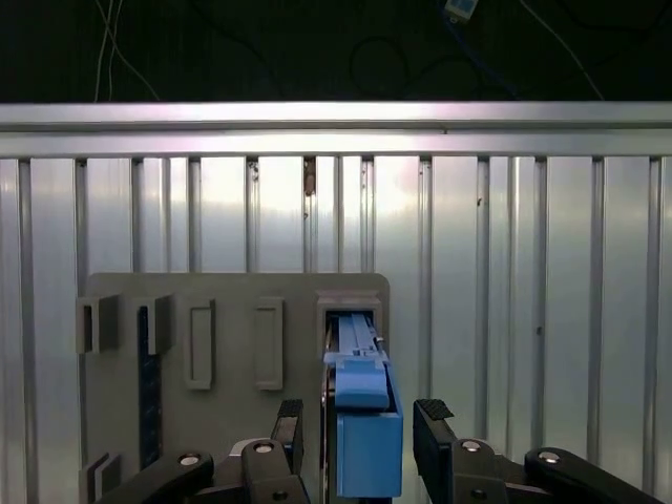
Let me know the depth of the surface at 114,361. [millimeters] roughly 279 mm
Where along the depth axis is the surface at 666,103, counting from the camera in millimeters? roughly 276 mm
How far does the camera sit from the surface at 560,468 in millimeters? roughly 103 mm
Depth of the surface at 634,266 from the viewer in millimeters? roughly 282 mm
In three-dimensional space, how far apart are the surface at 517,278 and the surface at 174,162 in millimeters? roughly 247 mm
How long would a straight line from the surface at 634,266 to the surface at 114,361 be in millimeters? roughly 359 mm
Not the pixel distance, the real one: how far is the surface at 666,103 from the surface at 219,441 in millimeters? roughly 375 mm
